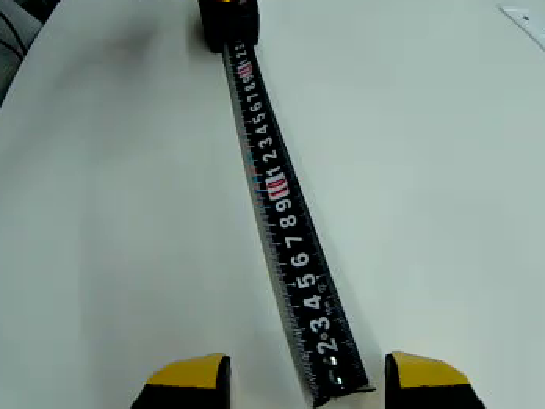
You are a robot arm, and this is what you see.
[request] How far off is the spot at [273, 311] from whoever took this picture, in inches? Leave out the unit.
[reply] 5.8
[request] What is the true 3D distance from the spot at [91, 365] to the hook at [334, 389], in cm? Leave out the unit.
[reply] 12.6
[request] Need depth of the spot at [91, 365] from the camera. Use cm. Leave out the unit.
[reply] 14.3
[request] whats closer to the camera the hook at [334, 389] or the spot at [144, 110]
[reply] hook at [334, 389]
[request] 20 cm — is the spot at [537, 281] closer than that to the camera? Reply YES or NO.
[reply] YES
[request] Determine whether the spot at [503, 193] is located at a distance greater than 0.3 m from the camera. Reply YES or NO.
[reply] NO
